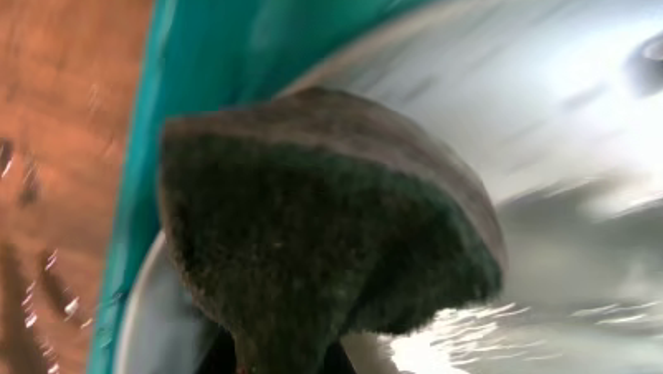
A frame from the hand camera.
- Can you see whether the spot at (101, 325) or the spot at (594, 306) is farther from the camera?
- Farther: the spot at (101, 325)
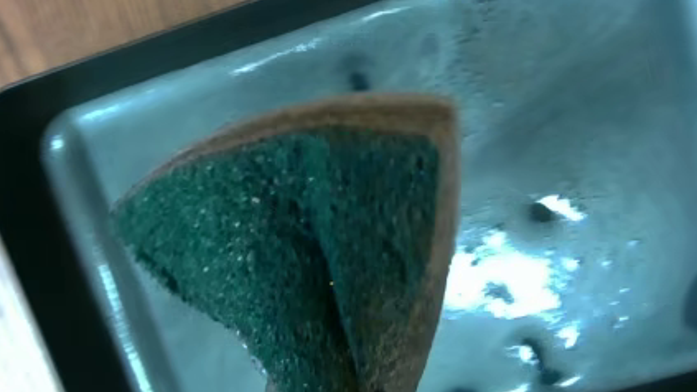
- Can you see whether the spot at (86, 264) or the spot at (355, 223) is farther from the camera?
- Farther: the spot at (86, 264)
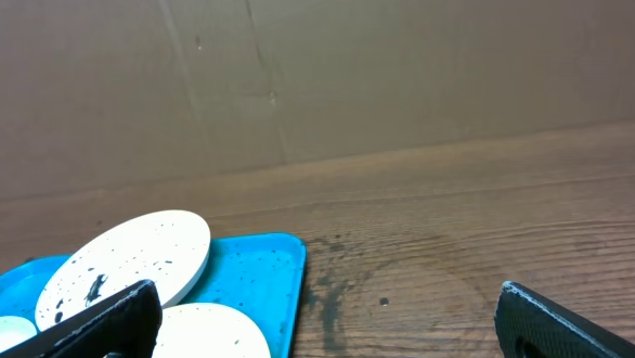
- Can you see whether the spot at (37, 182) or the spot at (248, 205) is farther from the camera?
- Farther: the spot at (37, 182)
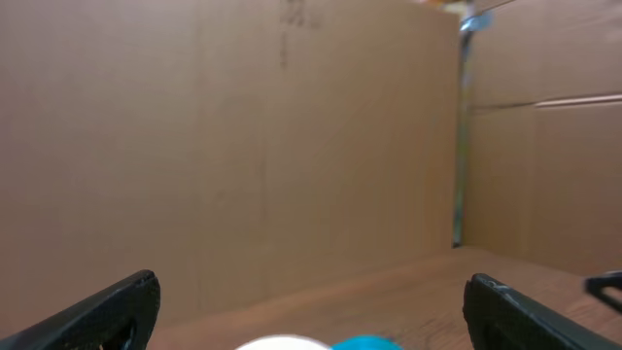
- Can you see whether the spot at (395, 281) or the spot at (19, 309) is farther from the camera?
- Farther: the spot at (395, 281)
